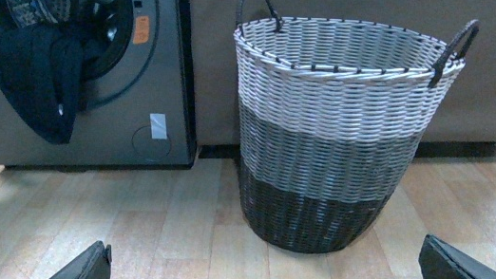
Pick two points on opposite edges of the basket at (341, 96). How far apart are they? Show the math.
Real span ≈ 53.6 cm
Edge pixels: (320, 252), (357, 21)
Span in pixels = √((357 - 320)² + (252 - 21)²) = 234 px
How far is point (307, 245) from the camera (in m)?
0.828
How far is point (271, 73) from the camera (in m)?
0.678
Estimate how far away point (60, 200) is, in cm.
101.6
